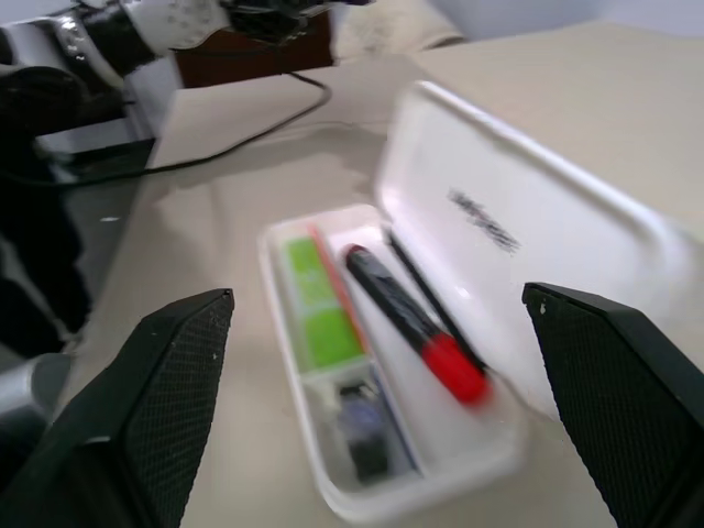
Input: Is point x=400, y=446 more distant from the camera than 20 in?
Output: no
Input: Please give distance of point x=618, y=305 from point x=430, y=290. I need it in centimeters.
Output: 15.6 cm
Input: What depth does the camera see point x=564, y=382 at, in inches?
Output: 3.3 in
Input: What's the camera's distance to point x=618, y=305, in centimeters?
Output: 7.9 cm
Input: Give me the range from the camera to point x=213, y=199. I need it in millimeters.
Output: 364 mm
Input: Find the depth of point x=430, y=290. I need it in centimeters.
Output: 23.5 cm
